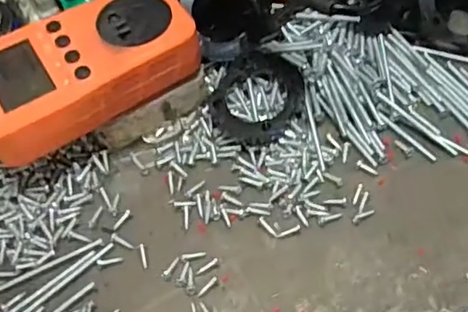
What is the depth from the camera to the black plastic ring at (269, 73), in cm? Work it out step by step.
Edges: (281, 56), (232, 138)
True size across the view ≈ 5.9 cm
Apparent size = sqrt((281 - 232)^2 + (138 - 56)^2) = 96 px
Focal length ≈ 570 px
Distance from the camera = focal length * true size / apparent size = 570 * 5.9 / 96 = 35.0 cm
